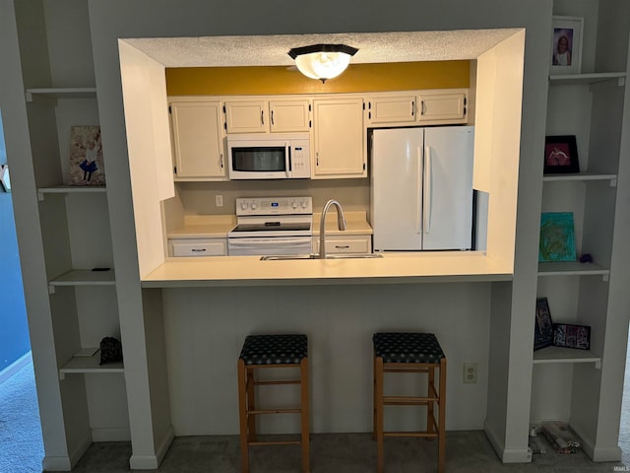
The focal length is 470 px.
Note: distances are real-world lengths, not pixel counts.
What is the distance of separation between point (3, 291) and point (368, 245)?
2.85 meters

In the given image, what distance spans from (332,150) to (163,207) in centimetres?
156

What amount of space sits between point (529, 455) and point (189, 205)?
11.6ft

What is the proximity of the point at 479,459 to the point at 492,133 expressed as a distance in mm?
1625

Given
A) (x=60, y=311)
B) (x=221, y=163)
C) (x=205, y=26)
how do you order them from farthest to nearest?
1. (x=221, y=163)
2. (x=60, y=311)
3. (x=205, y=26)

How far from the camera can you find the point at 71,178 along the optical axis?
2299 mm

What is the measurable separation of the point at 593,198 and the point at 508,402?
42.2 inches

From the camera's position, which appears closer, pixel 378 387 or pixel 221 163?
pixel 378 387

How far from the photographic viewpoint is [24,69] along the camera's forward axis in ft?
6.68

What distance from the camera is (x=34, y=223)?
6.99 ft

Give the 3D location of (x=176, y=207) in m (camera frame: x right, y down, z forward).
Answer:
(-1.30, -0.27, 4.40)

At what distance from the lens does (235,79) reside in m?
4.08

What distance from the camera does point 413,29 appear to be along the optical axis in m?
1.94

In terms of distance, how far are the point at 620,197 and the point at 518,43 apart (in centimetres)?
82

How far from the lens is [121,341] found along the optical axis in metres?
2.26

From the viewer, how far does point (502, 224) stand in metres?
2.25

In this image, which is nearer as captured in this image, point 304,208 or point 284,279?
point 284,279

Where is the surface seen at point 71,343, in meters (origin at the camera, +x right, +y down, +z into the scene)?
(-1.25, 0.55, 2.39)

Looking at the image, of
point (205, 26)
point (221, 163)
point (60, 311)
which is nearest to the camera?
point (205, 26)

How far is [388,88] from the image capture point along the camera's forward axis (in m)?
4.07

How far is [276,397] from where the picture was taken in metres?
2.53

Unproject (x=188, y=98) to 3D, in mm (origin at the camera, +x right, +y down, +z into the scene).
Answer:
(-1101, -1204, 4066)

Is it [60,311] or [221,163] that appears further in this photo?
[221,163]
